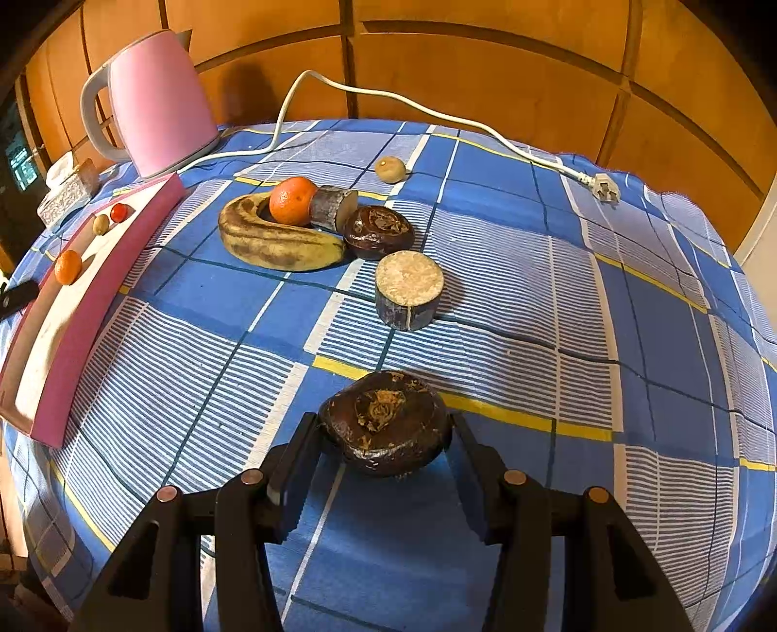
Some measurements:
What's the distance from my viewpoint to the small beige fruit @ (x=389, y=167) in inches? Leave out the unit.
9.0
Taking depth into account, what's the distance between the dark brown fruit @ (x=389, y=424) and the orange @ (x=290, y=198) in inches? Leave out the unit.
6.5
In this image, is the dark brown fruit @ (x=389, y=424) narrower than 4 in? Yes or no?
yes
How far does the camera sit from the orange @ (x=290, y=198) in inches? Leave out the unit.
7.3
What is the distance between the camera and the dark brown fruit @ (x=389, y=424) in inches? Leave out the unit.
4.1
